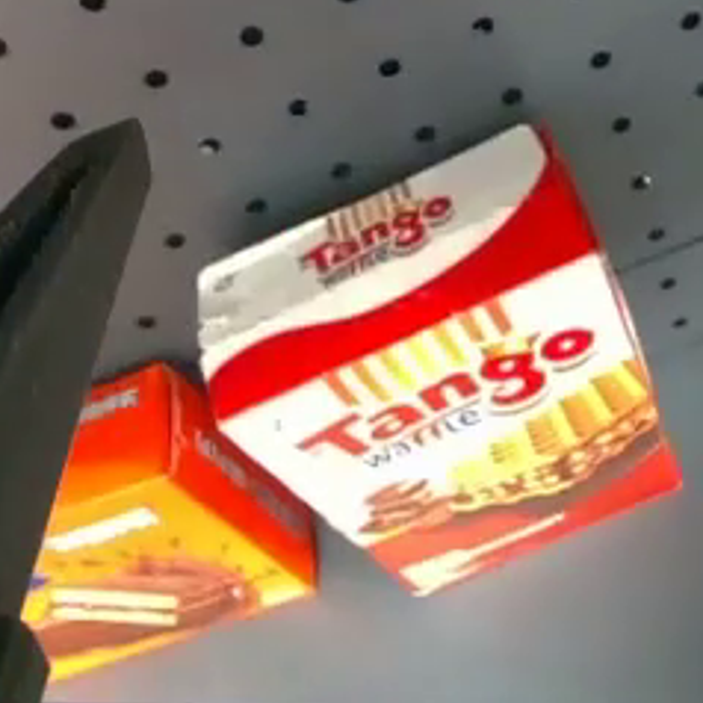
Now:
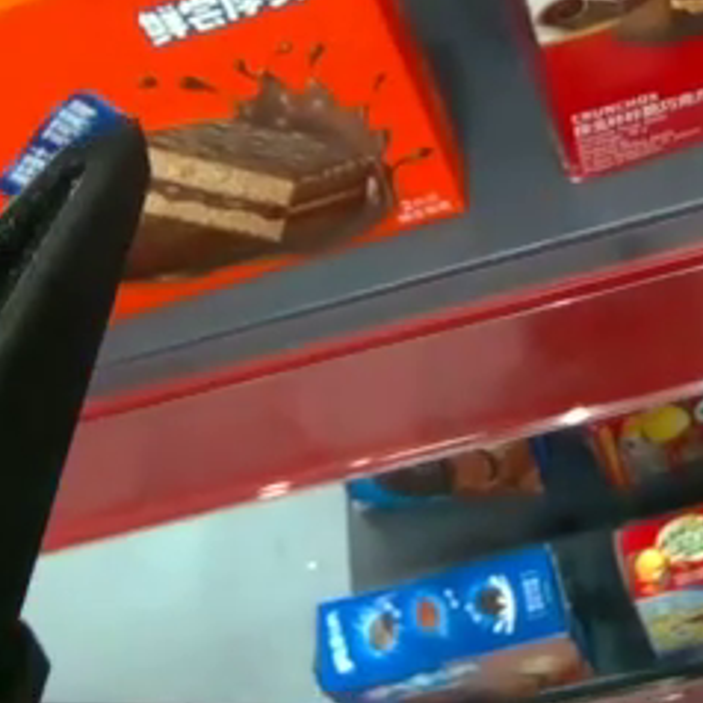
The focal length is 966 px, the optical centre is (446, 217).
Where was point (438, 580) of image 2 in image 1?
out of view
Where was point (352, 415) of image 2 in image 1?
out of view
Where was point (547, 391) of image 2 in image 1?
out of view
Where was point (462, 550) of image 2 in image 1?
out of view
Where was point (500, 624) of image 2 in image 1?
out of view
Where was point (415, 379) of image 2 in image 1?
out of view
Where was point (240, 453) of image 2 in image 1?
out of view
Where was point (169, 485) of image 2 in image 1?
out of view
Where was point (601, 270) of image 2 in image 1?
out of view
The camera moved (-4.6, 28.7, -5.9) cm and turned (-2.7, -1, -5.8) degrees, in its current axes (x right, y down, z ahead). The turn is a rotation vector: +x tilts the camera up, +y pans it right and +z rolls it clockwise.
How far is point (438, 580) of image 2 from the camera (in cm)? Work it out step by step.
Match in image 1: out of view, so can't triangulate
Depth ≈ 51.2 cm
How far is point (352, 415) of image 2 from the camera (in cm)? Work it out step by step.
Match in image 1: out of view, so can't triangulate
Depth ≈ 24.6 cm
